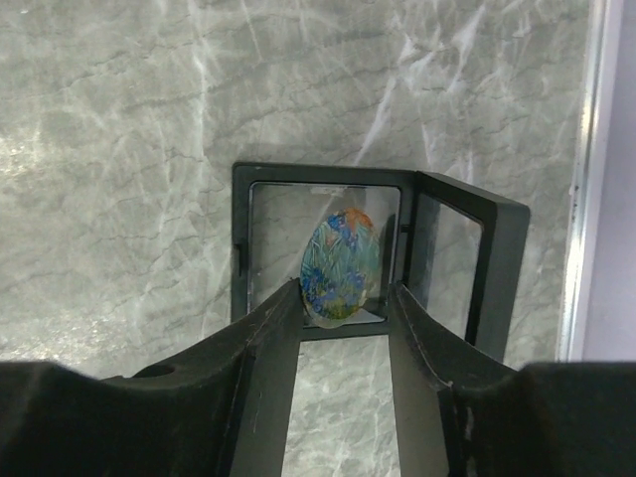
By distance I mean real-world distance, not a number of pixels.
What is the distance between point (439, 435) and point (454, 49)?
15.6 cm

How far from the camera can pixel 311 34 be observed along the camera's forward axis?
0.499 feet

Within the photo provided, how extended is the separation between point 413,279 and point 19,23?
15.6 centimetres

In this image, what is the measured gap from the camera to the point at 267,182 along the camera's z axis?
15.5 cm

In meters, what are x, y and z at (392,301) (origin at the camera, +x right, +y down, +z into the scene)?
(0.021, 0.018, 0.122)

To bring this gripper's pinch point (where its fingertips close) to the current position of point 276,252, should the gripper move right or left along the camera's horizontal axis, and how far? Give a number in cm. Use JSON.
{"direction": "left", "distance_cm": 2.4}

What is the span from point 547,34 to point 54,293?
216mm

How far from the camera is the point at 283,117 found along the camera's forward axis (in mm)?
158

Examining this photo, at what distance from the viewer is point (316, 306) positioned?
0.15m

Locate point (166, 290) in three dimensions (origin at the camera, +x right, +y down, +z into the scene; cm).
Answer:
(-5.6, 1.9, 16.5)

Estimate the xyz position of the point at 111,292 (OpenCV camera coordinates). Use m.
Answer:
(-0.073, 0.019, 0.161)

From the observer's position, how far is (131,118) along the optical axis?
147mm

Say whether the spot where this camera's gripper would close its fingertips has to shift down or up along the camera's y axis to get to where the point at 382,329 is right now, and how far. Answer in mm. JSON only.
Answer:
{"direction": "down", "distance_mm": 21}

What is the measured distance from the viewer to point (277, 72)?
6.03 inches

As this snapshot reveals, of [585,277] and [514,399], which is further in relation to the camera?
[585,277]

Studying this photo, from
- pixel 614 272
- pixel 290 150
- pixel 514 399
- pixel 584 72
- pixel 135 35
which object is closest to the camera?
pixel 514 399

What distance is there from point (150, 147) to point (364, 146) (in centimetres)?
7.6

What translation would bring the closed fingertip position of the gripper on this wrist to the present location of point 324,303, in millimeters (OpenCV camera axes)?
(-6, 4, -2)

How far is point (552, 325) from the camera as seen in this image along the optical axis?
21.8 centimetres

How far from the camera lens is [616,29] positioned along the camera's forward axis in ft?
0.63

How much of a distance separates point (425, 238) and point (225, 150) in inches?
3.30

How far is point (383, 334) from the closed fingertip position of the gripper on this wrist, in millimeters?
49

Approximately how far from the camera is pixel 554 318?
0.714 feet

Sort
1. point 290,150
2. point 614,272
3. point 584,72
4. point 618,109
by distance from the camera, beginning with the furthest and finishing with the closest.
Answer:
point 614,272 > point 618,109 > point 584,72 > point 290,150

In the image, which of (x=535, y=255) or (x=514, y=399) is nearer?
(x=514, y=399)

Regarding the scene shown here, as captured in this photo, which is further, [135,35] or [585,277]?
[585,277]

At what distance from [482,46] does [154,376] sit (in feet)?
0.55
